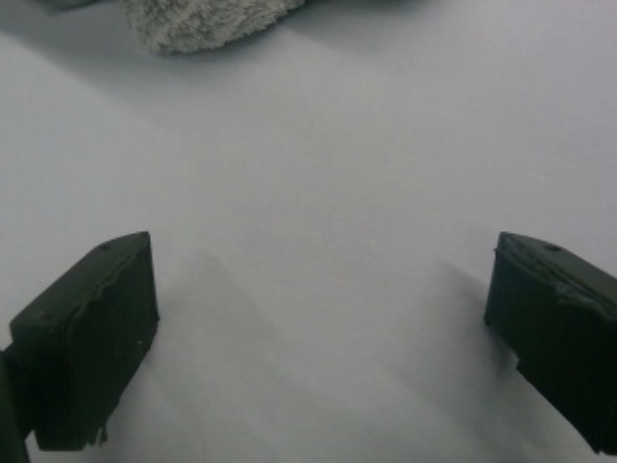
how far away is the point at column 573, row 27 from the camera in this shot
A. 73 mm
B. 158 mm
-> B.
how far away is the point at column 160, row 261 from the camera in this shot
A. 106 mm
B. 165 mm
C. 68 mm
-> A.
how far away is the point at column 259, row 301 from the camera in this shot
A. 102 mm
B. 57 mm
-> A.
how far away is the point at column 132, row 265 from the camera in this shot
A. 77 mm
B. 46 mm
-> A.
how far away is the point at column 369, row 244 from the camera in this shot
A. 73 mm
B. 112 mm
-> B.
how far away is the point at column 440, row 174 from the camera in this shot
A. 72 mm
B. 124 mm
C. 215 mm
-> B.
